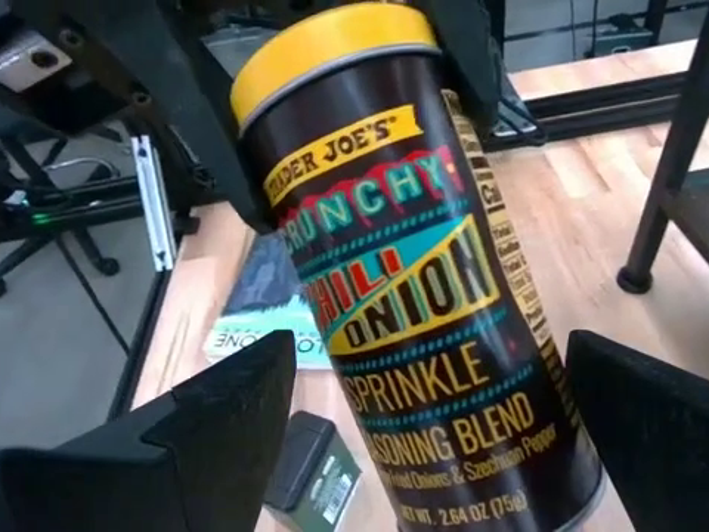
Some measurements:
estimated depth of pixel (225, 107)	0.116 m
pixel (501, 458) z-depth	0.087 m
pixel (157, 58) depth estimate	0.112 m
